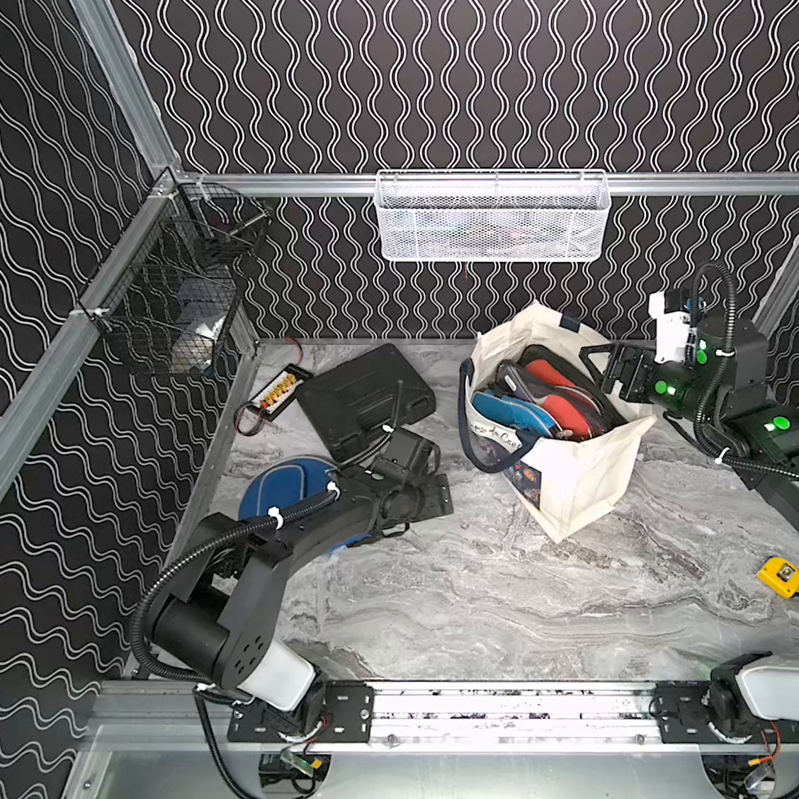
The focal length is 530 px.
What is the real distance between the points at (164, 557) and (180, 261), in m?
0.55
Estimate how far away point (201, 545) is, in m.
0.47
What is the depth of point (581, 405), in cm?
88.7
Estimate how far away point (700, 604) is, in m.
0.86
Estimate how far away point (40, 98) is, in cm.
66.6
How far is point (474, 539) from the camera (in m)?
0.93
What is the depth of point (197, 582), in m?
0.46
